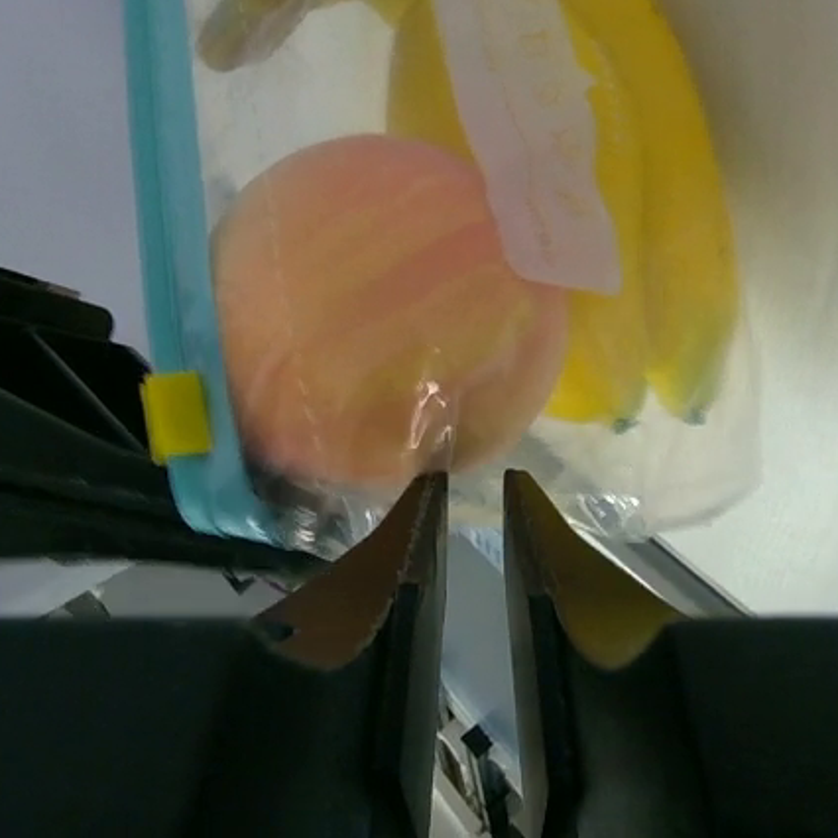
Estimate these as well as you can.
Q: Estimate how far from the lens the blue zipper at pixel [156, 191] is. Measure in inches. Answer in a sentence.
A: The camera is separated from the blue zipper at pixel [156, 191] by 4.8 inches.
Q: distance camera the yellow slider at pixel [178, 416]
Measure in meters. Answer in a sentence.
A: The camera is separated from the yellow slider at pixel [178, 416] by 0.127 meters.
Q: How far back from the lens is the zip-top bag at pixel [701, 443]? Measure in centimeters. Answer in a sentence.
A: The z-distance from the camera to the zip-top bag at pixel [701, 443] is 29.2 centimeters.
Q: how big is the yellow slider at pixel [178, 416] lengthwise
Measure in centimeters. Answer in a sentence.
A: The maximum extent of the yellow slider at pixel [178, 416] is roughly 1.3 centimeters.
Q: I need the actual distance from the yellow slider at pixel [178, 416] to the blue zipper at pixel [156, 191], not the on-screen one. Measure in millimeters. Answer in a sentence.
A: The blue zipper at pixel [156, 191] lies at a distance from the yellow slider at pixel [178, 416] of about 36 millimeters.
